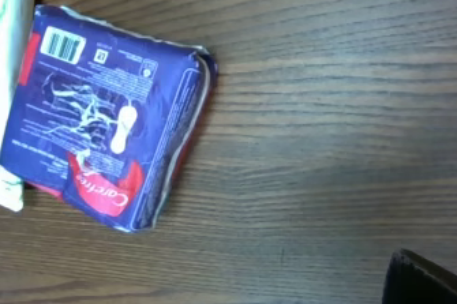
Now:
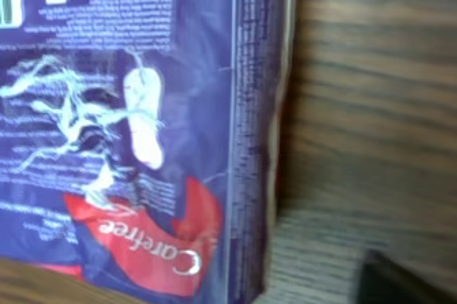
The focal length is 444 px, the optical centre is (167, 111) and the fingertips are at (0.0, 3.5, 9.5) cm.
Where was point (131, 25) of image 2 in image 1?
[131, 86]
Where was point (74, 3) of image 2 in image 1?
[107, 65]
